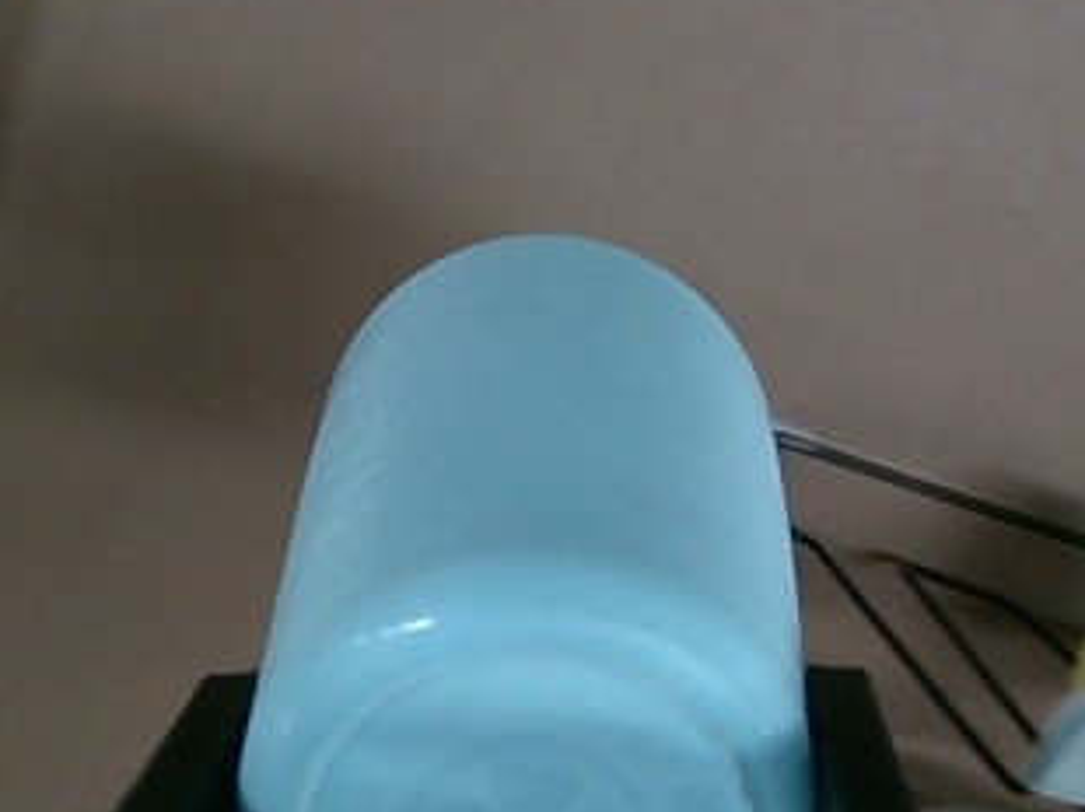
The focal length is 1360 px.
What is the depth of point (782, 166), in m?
0.412
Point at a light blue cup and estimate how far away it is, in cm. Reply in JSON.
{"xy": [523, 771], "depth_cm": 13.0}
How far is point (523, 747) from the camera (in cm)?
12.9
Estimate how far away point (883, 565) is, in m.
0.435
